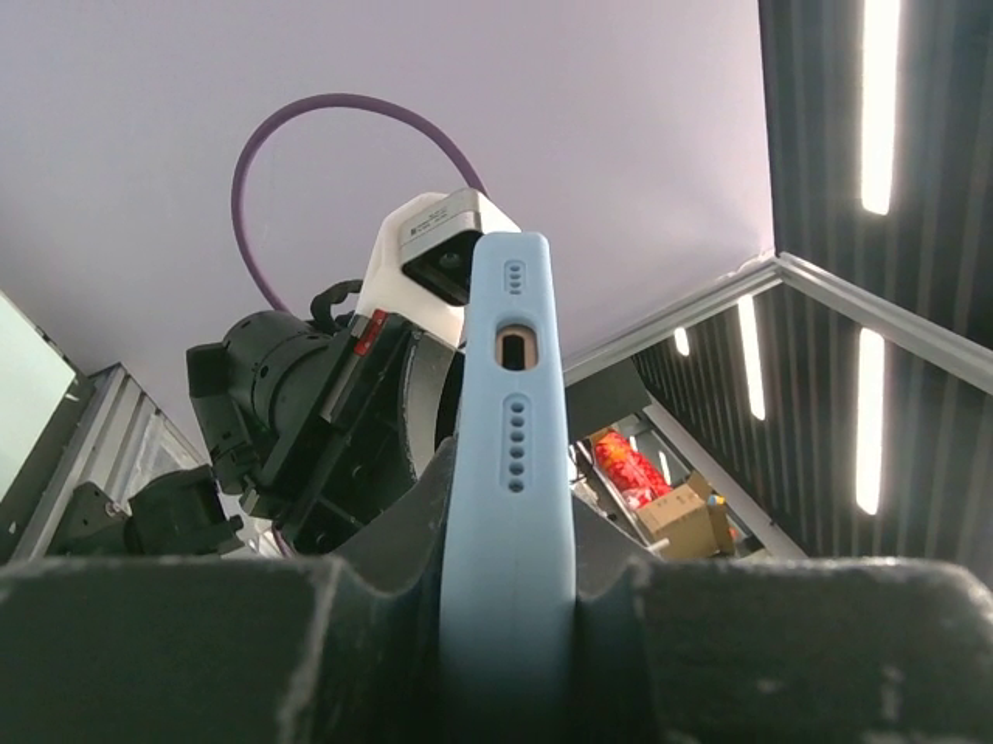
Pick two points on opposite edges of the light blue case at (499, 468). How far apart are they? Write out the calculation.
Physical size ≈ 1.4 cm
Edges: (455, 466), (567, 472)
Apparent size = √((567 - 455)² + (472 - 466)²) = 112 px
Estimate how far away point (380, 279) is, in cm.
25.3
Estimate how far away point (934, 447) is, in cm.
283.4
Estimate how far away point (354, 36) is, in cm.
64.9
